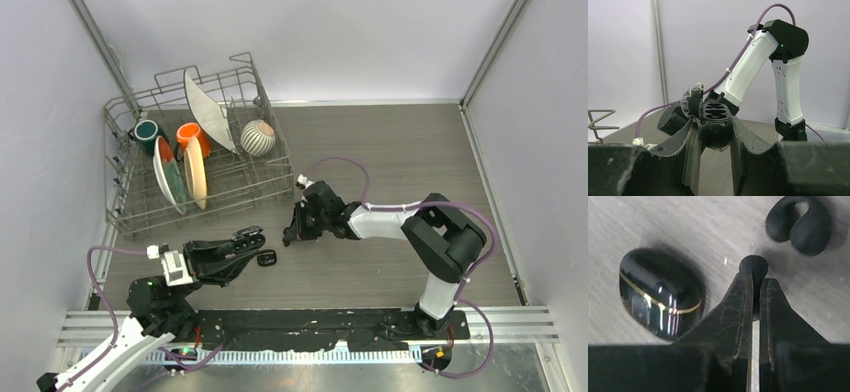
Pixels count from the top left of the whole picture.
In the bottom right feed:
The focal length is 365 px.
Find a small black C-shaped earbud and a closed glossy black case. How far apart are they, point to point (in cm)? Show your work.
Small black C-shaped earbud: pixel (800, 225), depth ≈ 13.0 cm
Closed glossy black case: pixel (662, 281), depth ≈ 18.1 cm
Gap in the image plane ≈ 6.9 cm
Depth gap = 18.1 - 13.0 = 5.1 cm
Straight-line distance = √(gap in the image plane² + depth gap²) = √(6.9² + 5.1²) = 8.6 cm
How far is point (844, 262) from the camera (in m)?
0.139
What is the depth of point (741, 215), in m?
0.162
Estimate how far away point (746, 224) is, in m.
0.162
